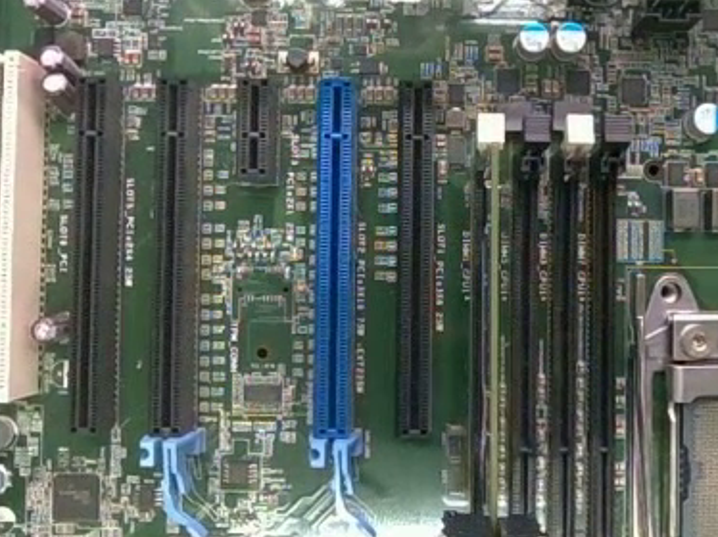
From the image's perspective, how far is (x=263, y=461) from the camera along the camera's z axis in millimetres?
201

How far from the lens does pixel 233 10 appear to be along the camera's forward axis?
0.20 meters

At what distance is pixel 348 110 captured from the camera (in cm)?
19.4

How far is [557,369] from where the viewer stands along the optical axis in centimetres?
19.3

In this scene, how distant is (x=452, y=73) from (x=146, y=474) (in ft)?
0.43

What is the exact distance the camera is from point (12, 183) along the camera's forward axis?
0.642 ft

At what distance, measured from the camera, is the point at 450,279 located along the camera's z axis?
0.648 feet

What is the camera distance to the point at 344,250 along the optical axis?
19.4cm

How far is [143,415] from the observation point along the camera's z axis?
205 mm

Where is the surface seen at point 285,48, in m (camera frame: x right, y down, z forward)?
(-0.019, -0.058, 0.203)

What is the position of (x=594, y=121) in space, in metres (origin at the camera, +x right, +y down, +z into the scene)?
(0.062, -0.039, 0.194)

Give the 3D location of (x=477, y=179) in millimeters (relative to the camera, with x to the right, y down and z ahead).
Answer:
(31, -23, 195)

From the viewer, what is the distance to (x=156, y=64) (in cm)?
20.7

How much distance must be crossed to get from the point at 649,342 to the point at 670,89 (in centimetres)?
6.8

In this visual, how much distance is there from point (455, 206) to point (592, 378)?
0.189ft

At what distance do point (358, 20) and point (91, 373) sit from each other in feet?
0.37

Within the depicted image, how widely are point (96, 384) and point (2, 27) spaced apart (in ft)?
0.32

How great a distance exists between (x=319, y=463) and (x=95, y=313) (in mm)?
69
